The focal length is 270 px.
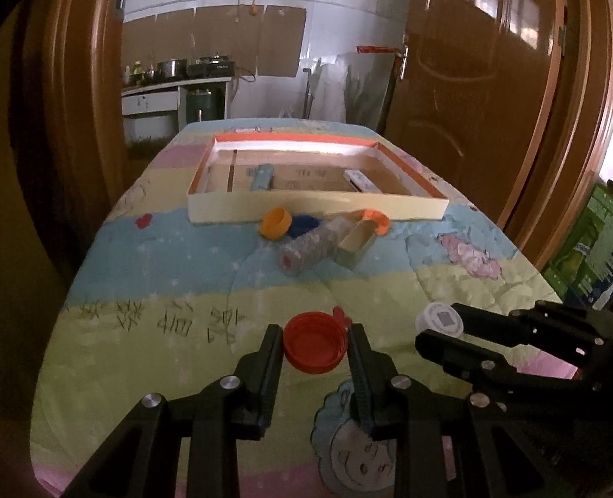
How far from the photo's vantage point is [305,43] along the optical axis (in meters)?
1.69

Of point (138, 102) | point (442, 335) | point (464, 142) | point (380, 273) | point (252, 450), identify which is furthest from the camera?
point (138, 102)

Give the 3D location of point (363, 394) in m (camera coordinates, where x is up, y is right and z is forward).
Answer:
(-0.047, 0.018, 0.075)

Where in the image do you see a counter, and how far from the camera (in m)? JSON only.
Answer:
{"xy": [156, 88], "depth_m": 1.239}

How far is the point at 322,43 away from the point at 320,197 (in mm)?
2213

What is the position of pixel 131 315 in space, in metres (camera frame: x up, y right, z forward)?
(-0.045, -0.125, 0.154)

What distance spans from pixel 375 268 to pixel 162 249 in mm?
189

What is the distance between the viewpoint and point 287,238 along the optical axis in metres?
0.24

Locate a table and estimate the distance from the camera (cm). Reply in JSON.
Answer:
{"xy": [156, 307], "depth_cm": 16.3}

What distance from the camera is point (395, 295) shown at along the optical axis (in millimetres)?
201

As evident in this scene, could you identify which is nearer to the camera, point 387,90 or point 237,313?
point 237,313

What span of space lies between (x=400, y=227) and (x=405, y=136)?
37.36 inches

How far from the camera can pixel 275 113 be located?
1972 millimetres

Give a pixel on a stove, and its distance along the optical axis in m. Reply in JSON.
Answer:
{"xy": [212, 67], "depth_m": 1.292}

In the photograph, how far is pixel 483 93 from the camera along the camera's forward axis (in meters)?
0.55

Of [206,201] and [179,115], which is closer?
[206,201]

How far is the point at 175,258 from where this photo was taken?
20.5cm

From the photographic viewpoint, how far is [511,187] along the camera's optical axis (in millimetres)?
512

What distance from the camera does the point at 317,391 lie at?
5.33 inches

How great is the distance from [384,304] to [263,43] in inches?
88.30
